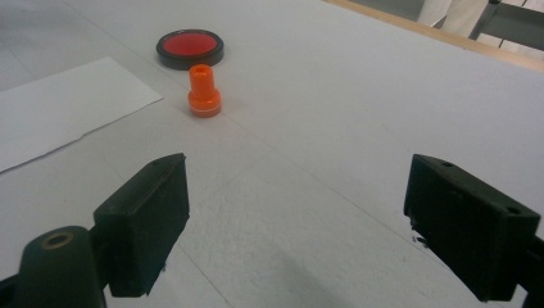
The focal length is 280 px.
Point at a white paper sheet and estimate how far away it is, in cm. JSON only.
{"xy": [60, 108], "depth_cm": 22.8}
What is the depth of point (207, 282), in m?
0.140
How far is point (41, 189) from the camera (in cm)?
17.4
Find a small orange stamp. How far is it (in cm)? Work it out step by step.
Position in the image: (204, 90)
Endpoints: (204, 64), (204, 117)
Span in the image = 117 − 64 = 53 px
True span ≈ 4.0 cm
Distance from the camera = focal length × true span / span in the image = 280 × 4.0 / 53 = 21.1 cm
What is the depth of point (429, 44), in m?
0.345
